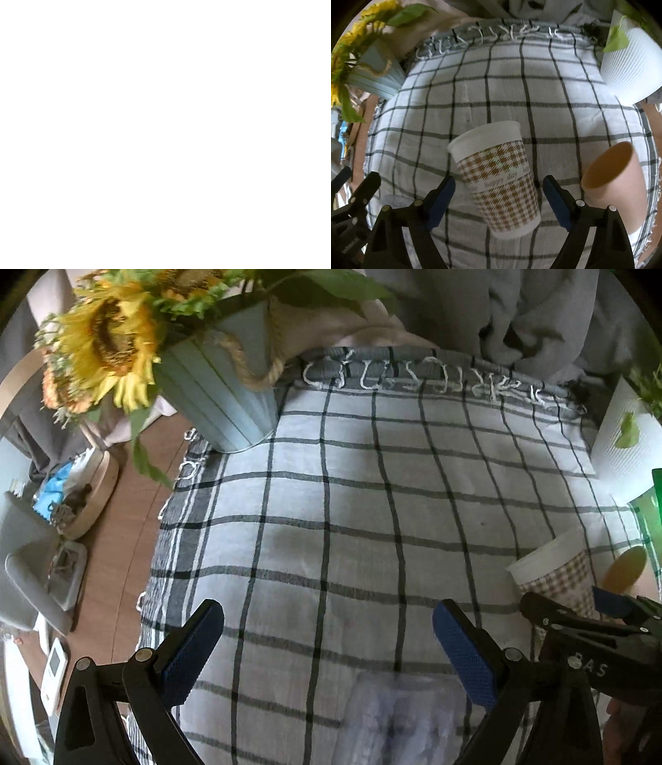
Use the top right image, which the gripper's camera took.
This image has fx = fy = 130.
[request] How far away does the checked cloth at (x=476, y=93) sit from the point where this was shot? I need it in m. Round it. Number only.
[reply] 0.19
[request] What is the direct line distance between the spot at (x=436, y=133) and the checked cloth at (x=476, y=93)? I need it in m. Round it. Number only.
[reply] 0.09
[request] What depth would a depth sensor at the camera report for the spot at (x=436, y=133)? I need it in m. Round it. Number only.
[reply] 0.18
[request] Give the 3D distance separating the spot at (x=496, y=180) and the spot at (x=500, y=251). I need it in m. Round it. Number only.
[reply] 0.11
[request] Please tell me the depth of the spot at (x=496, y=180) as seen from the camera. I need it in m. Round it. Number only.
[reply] 0.09
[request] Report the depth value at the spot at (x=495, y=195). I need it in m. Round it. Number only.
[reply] 0.09
